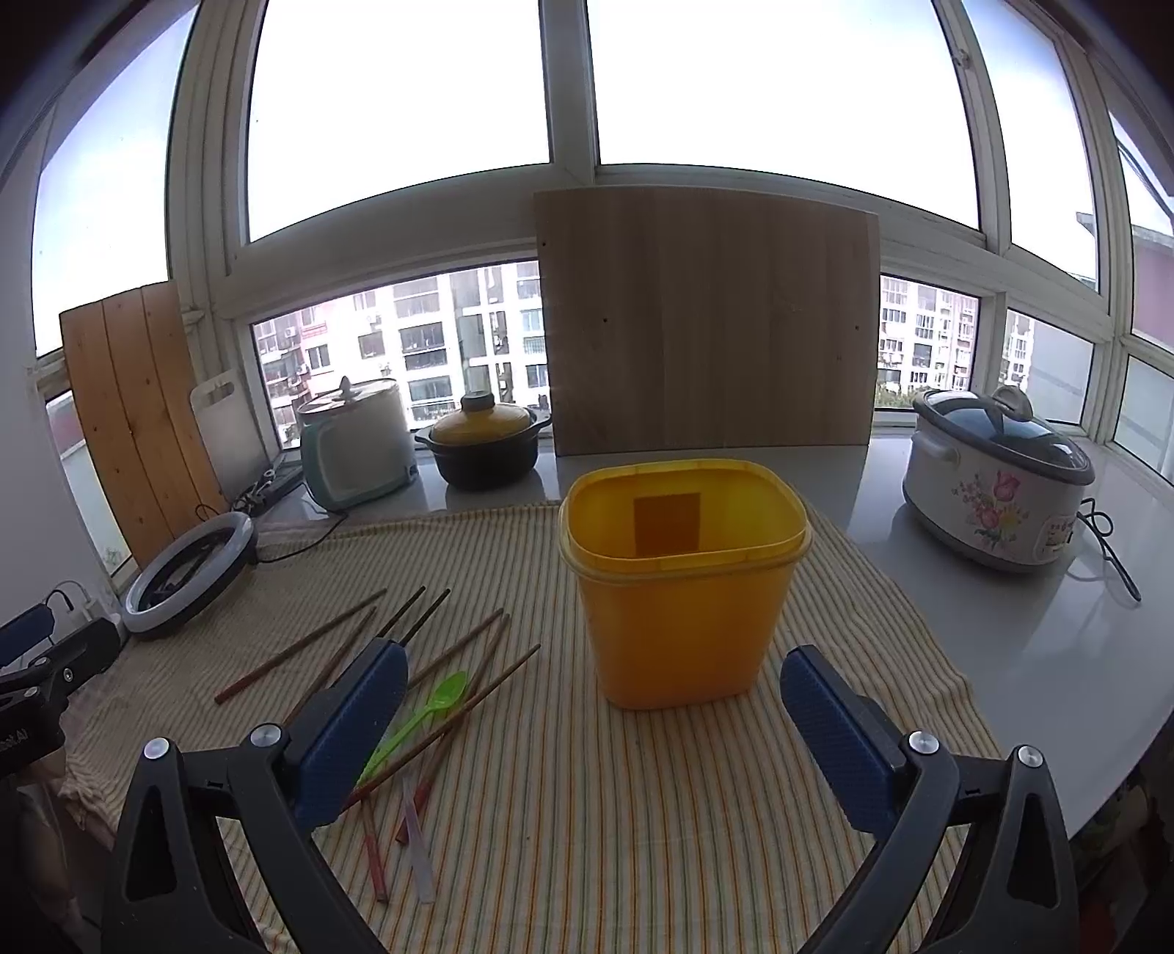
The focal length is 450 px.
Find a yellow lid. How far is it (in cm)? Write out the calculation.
Position in the image: (478, 422)
Endpoints: (436, 423), (525, 410)
Span in pixels = √((525 − 436)² + (423 − 410)²) = 90 px
True span ≈ 12.9 cm
Distance from the camera = focal length × true span ÷ span in pixels = 450 × 12.9 ÷ 90 = 64.5 cm
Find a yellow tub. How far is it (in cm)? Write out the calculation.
Position in the image: (666, 614)
Endpoints: (580, 595), (794, 566)
Span in pixels = √((794 − 580)² + (595 − 566)²) = 216 px
True span ≈ 11.7 cm
Distance from the camera = focal length × true span ÷ span in pixels = 450 × 11.7 ÷ 216 = 24.4 cm
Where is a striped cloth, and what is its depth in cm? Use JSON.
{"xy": [580, 823], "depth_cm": 22.4}
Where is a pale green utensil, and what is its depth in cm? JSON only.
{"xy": [450, 690], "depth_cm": 31.2}
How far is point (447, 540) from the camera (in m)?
0.503
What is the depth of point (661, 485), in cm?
31.8
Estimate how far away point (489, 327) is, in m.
0.713
